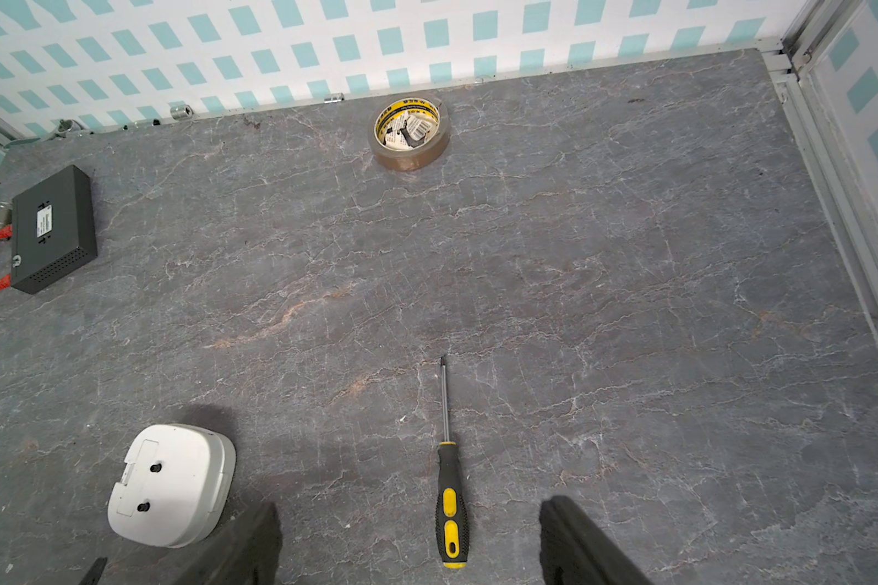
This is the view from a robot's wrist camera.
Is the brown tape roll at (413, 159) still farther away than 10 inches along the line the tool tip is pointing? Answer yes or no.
Yes.
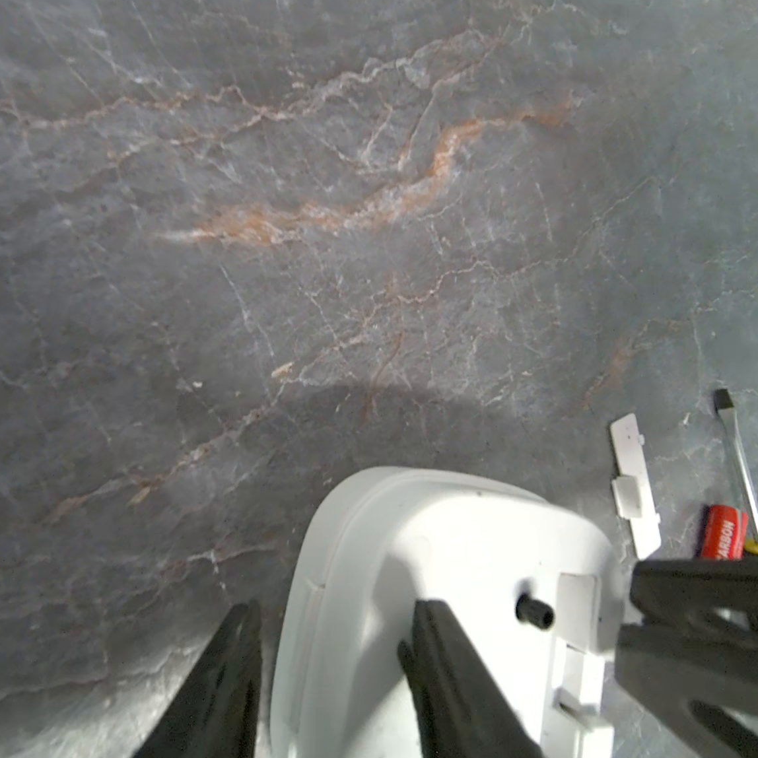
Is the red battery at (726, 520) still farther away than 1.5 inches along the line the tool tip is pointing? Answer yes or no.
Yes.
